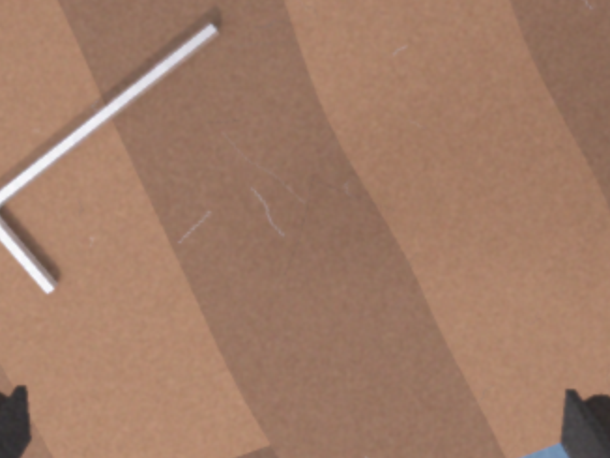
<question>Is the hex key at (77, 139) in excess of 32cm from the lens?</question>
<answer>No</answer>
<question>Distance of the spot at (393, 202) from the lens?</question>
<answer>15.9cm</answer>
<question>Estimate how far from the lens the spot at (307, 453) is.</question>
<answer>17.5cm</answer>
<question>Say the depth of the spot at (165, 292).</question>
<answer>16.5cm</answer>
<question>distance from camera to the spot at (313, 34)?</question>
<answer>14.9cm</answer>
<question>Along the viewing direction, how far away is the spot at (421, 378)?</question>
<answer>16.9cm</answer>
<question>Roughly how far is the hex key at (77, 139) from the spot at (313, 34) in the actual scene?</question>
<answer>5.4cm</answer>
